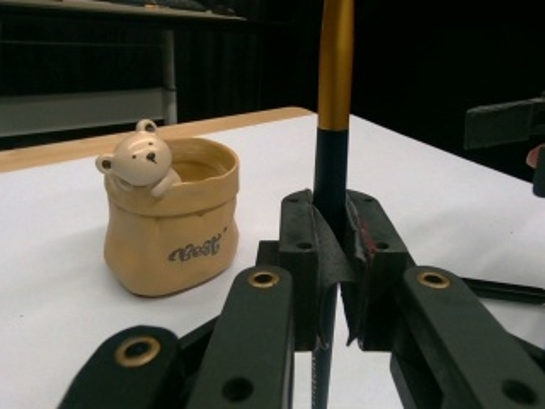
> I'm trying to figure out if the spot at [14, 99] or the spot at [174, 176] is closer to the camera. Which?
spot at [174, 176]
> From the camera, how far is the spot at [283, 178] (cm)? Digits only.
39.4
> Tell me the distance from the viewpoint to the spot at [222, 229]. In cm, please. Digits only.
23.0
> how far apart the spot at [137, 108] and the spot at [222, 229]
In cm, please. Digits only.
161.8
> For this image, is the spot at [65, 348] less than 27 centimeters away from the camera?
yes
> Do you think the spot at [510, 263] or the spot at [137, 108] is closer to the camera?
spot at [510, 263]
> If you stretched a string from the spot at [65, 348] straight to the spot at [283, 178], how long would it be (cm)? Digits only.
25.4
